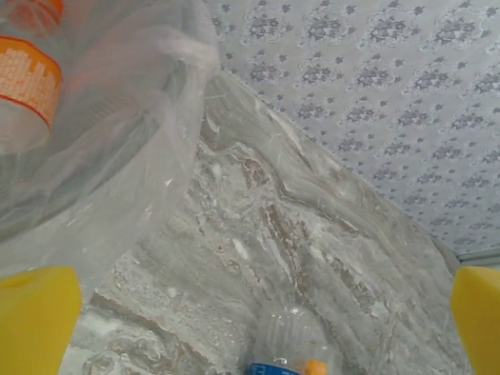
Relative to the camera, the bin at (140, 61) sits at a depth of 154 millimetres.
I need to move sideways to line up with the bin at (140, 61), and the move is 51 millimetres left.
In the eye-in-hand camera, the up/down gap between the gripper's aim and the bin at (140, 61) is 37 millimetres up.
